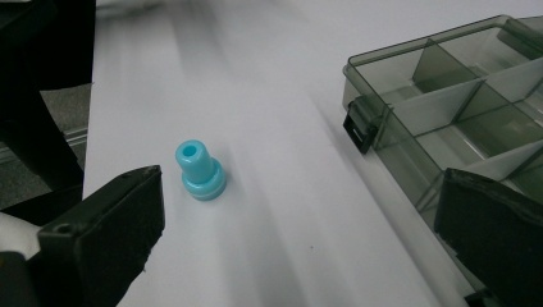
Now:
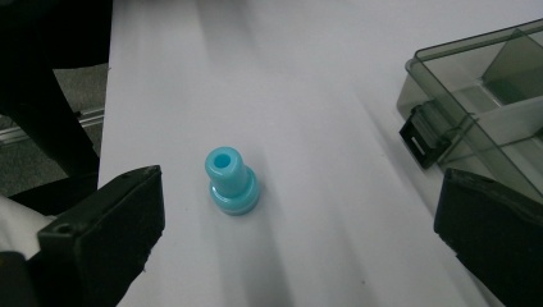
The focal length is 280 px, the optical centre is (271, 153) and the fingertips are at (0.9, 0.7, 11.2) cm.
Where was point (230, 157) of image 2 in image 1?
[196, 147]
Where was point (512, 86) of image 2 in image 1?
[437, 85]
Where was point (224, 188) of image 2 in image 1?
[193, 175]
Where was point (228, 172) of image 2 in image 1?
[195, 159]
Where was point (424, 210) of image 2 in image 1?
[364, 189]
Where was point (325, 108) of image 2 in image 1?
[283, 108]
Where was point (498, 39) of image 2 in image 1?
[416, 46]
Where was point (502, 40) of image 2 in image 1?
[420, 47]
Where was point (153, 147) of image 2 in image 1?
[135, 151]
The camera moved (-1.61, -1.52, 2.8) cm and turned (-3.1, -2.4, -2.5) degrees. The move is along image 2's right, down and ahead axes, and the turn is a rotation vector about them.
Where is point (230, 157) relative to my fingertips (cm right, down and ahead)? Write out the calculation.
Match in image 1: (196, 147)
Lens distortion: small
With the camera's turn undone = (196, 147) rotated by (3.1, 2.4, 2.5) degrees = (209, 129)
Shift in y = 129 - 157 = -28 px
Pixels from centre = 129 - 153 = -24 px
Depth = (focal length * move down - pixels from centre * move ahead) / shift = (280 * (-1.52) - (-24) * 2.8) / (-28) = (-425.6 - (-67.2)) / (-28) = -358.4 / (-28) = 12.8 cm
Right of the camera = (x - centre x) * depth / focal length = (230 - 271) * 12.8 / 280 = -1.9 cm
Down from the camera = (y - centre y) * depth / focal length = (157 - 153) * 12.8 / 280 = 0.2 cm
From the fingertips = (right, down, depth) - fingertips = (-1.9, 0.2, 12.8) - (0.9, 0.7, 11.2) = (-2.8, -0.5, 1.6) cm
Between the fingers? no
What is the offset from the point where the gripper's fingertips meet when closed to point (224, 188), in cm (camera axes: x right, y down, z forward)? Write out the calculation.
Match in image 1: (193, 175)
Lens distortion: small
With the camera's turn undone = (193, 175) rotated by (3.1, 2.4, 2.5) degrees = (205, 157)
Shift in y = 157 - 188 = -31 px
Pixels from centre = 157 - 153 = 4 px
Depth = (focal length * move down - pixels from centre * move ahead) / shift = (280 * (-1.52) - 4 * 2.8) / (-31) = (-425.6 - 11.2) / (-31) = -436.8 / (-31) = 14.1 cm
Right of the camera = (x - centre x) * depth / focal length = (224 - 271) * 14.1 / 280 = -2.4 cm
Down from the camera = (y - centre y) * depth / focal length = (188 - 153) * 14.1 / 280 = 1.8 cm
From the fingertips = (right, down, depth) - fingertips = (-2.4, 1.8, 14.1) - (0.9, 0.7, 11.2) = (-3.3, 1.1, 2.9) cm
Between the fingers? no
